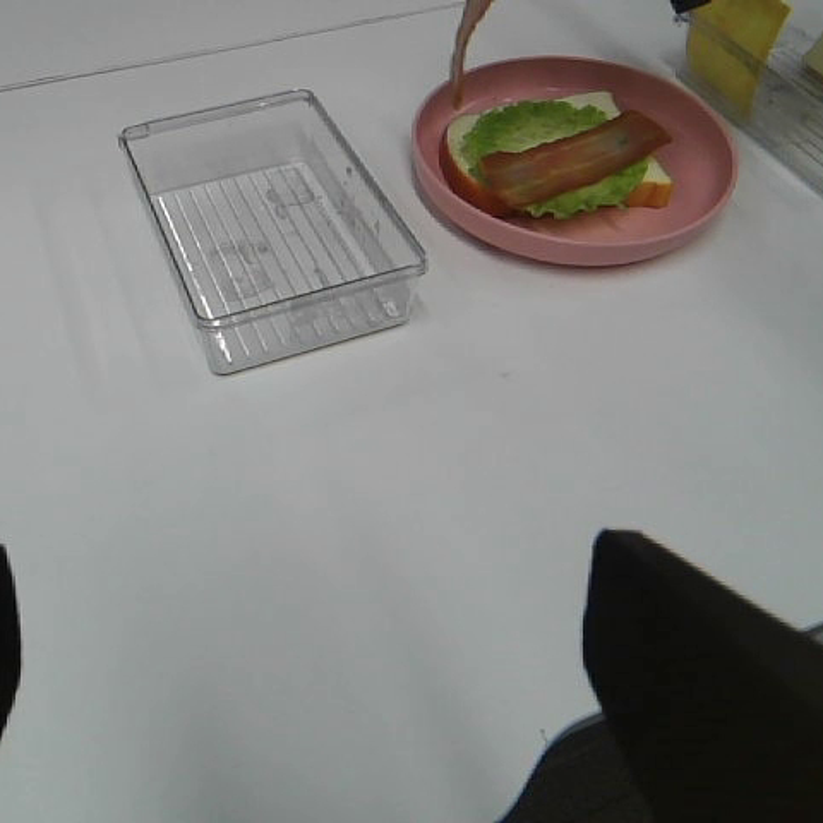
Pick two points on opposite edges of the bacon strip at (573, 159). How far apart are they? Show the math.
Actual span ≈ 12.3 cm
Opposite edges: (489, 186), (664, 131)
Apparent span = sqrt((664 - 489)^2 + (186 - 131)^2) = 183 px
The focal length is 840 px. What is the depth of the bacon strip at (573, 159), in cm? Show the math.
Distance from the camera = focal length * actual span / apparent span = 840 * 12.3 / 183 = 56.5 cm
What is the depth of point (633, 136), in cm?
54.7
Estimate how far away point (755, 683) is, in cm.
8.2
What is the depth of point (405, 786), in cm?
33.2
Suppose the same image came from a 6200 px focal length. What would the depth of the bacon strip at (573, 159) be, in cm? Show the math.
Distance from the camera = focal length * actual span / apparent span = 6200 * 12.3 / 183 = 416.7 cm
